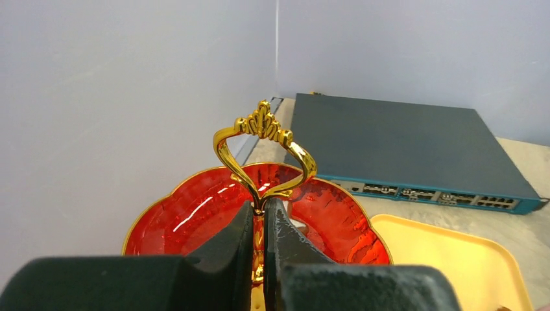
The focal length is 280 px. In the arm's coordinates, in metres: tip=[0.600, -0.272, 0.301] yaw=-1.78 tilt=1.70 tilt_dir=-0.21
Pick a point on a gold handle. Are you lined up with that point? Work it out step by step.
Gold handle: pixel (260, 124)
Going straight down, the gripper lands: below the picture
Error right in the picture ≈ 0.000 m
Error up in the picture ≈ 0.007 m
Picture right, in the arm's axes = (cos(yaw), sin(yaw)) = (cos(-1.78), sin(-1.78)) = (-0.208, -0.978)
Picture up, in the arm's axes = (-sin(yaw), cos(yaw)) = (0.978, -0.208)
Move = error right × picture right + error up × picture up = 0.000 × (-0.208, -0.978) + 0.007 × (0.978, -0.208) = (0.007, -0.001) m
Target = tip + move = (0.600, -0.272) + (0.007, -0.001) = (0.607, -0.273) m
Length of the move = √(0.007² + (-0.001)²) = 0.007 m
Lined up (within 0.02 m)? 0.007 < 0.02, so yes
